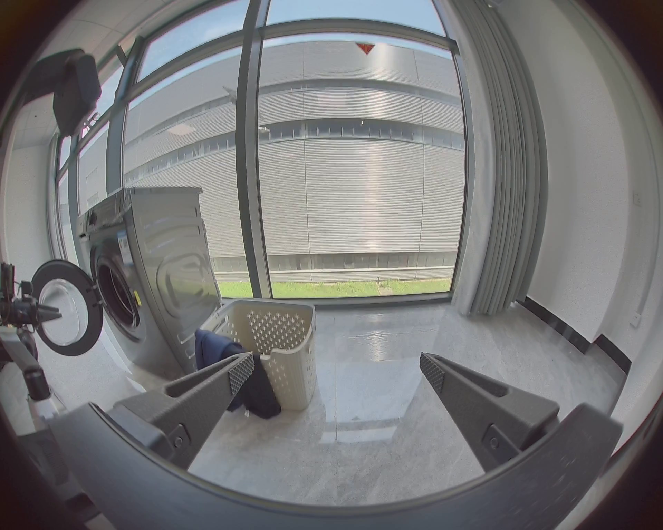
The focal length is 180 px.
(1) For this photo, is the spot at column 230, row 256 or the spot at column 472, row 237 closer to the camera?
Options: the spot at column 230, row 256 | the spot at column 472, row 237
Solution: the spot at column 472, row 237
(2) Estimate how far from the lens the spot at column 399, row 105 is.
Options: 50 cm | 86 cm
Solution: 86 cm
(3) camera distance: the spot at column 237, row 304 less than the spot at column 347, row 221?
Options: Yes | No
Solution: Yes
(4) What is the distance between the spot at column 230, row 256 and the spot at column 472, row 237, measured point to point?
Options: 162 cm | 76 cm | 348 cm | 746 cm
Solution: 162 cm
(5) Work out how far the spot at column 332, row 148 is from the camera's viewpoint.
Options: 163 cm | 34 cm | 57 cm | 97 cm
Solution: 97 cm
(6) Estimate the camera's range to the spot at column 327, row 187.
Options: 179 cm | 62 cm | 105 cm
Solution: 105 cm
